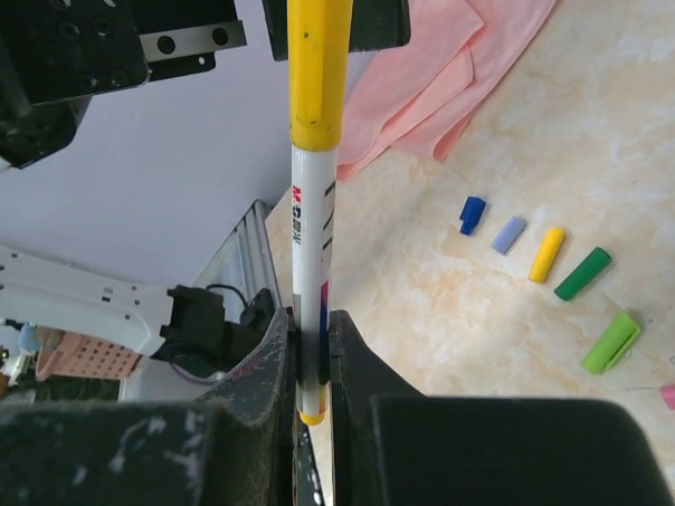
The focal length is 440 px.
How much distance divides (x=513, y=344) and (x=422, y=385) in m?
0.088

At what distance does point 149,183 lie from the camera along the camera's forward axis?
0.711 metres

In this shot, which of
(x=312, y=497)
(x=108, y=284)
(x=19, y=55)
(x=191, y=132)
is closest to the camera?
(x=19, y=55)

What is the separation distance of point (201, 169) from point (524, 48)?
0.506m

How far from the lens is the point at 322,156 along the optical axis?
0.291 feet

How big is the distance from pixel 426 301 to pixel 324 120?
13.22 inches

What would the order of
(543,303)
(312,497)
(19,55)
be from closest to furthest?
1. (19,55)
2. (543,303)
3. (312,497)

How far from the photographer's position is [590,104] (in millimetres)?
343

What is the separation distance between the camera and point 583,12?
1.240 feet

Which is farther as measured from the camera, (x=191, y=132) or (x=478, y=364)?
(x=191, y=132)

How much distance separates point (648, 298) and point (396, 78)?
405 mm

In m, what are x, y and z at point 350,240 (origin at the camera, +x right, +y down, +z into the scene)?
(0.015, -0.015, 0.524)

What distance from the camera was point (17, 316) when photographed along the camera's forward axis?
1.320ft

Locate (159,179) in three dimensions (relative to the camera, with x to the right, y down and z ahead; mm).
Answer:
(-292, -121, 710)

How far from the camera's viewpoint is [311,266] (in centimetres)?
10.6

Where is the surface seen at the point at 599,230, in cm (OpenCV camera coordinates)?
(18.1, -1.5, 30.3)

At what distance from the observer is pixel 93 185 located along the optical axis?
0.689 m

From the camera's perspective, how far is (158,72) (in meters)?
0.159

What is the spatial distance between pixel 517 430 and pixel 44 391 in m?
3.138

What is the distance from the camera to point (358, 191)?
54.8 centimetres

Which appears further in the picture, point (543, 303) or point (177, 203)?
point (177, 203)

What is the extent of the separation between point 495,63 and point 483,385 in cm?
31.2

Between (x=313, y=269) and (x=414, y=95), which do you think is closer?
(x=313, y=269)
